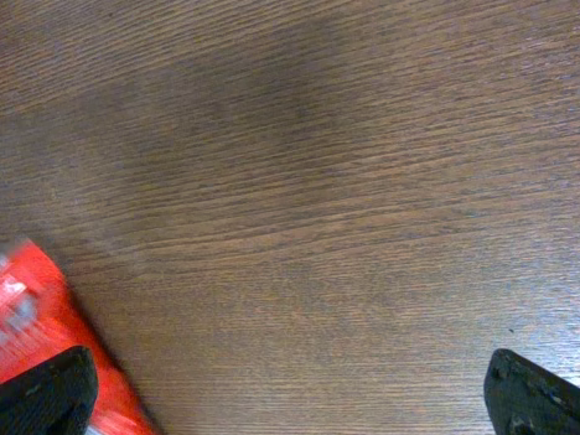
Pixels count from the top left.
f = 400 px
Q1. Compute the depth of the packet seen at [29, 335] in camera coordinates. Give it in mm.
A1. 230 mm

Q2. to reach the packet seen at [29, 335] do the jaws go right?
A2. no

